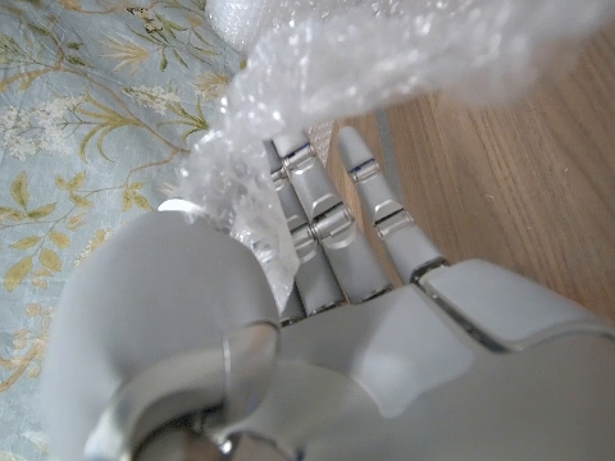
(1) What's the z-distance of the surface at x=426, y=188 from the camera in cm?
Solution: 33.2 cm.
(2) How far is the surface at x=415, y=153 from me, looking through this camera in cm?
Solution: 35.3 cm.
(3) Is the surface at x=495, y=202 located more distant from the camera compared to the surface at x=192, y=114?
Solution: Nope.
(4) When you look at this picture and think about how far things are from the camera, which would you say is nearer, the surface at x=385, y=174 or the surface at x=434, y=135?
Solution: The surface at x=434, y=135.
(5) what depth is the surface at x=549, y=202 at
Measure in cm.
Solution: 22.8 cm.
